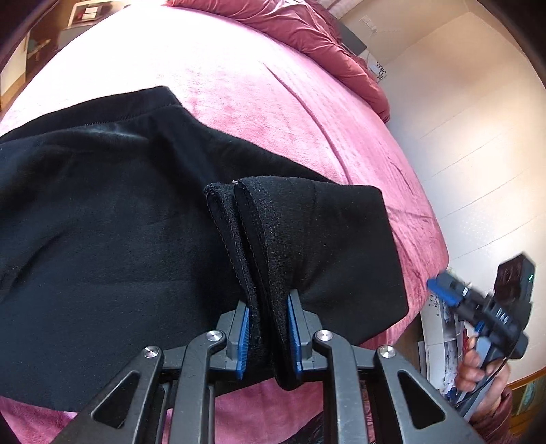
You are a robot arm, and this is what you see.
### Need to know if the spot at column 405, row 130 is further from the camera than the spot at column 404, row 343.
yes

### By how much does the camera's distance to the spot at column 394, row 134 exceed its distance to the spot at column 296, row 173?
143.6cm

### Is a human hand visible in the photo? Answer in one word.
Yes

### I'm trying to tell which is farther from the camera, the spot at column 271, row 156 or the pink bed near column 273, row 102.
the pink bed near column 273, row 102

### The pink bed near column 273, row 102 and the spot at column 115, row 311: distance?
35.5cm

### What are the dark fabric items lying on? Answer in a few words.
A pink bed

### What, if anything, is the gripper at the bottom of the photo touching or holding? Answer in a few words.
Dark cloth

